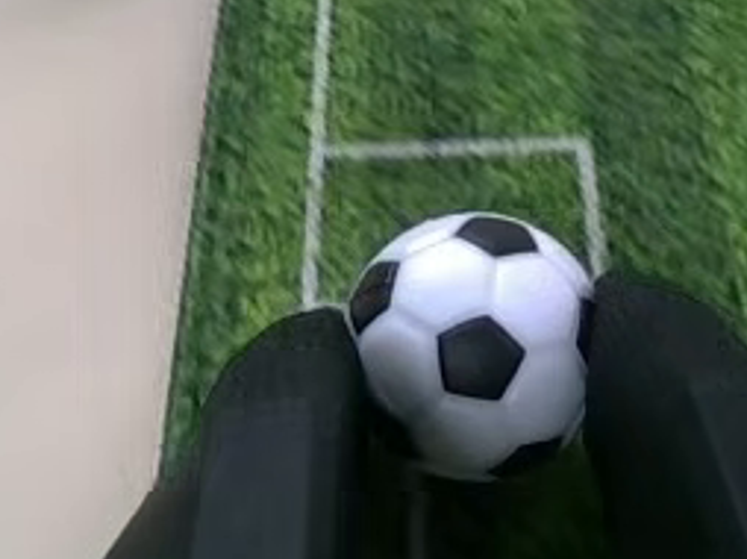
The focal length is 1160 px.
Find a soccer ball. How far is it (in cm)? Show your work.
Pixel: (472, 313)
Edges: (469, 213), (469, 478)
Span in pixels = 478 - 213 = 265 px
Real span ≈ 2.1 cm
Distance from the camera = focal length · real span / span in pixels = 1160 · 2.1 / 265 = 9.2 cm
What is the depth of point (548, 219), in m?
0.127
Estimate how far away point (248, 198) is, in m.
0.130
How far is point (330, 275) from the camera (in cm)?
12.3
